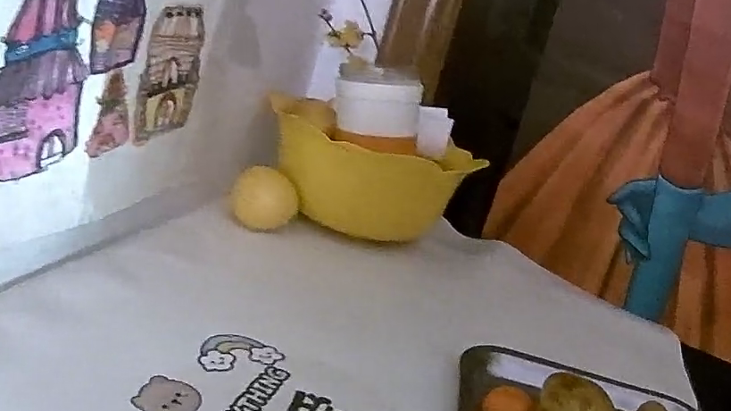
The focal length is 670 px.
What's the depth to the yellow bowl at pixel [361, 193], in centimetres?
Measured from the camera, the yellow bowl at pixel [361, 193] is 58.3 centimetres away.
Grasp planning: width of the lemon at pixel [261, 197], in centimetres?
The width of the lemon at pixel [261, 197] is 5.9 centimetres.
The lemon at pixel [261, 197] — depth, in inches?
The range from the camera to the lemon at pixel [261, 197] is 22.5 inches.
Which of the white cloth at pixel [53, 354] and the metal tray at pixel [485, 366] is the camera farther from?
Of the white cloth at pixel [53, 354] and the metal tray at pixel [485, 366], the one farther from the camera is the metal tray.
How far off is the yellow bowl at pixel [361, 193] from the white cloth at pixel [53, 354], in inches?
A straight line from the white cloth at pixel [53, 354] to the yellow bowl at pixel [361, 193] would be 12.9 inches long.
